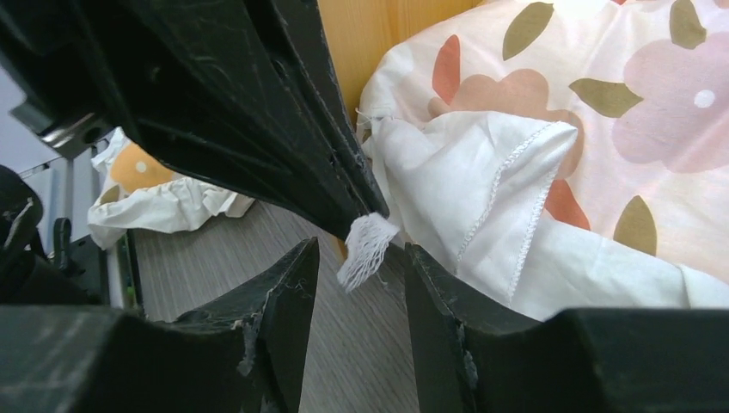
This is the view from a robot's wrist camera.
For the pillow at x=163, y=194, the stationary target, which direction must the hanging tag be moved horizontally in the image?
Answer: left
i'm wondering: would 8 inches forward leave the fingertips short of the pillow at x=163, y=194?
Answer: nope
Compared with the hanging tag, is the pillow at x=163, y=194 farther from the camera or closer to it?
Answer: farther
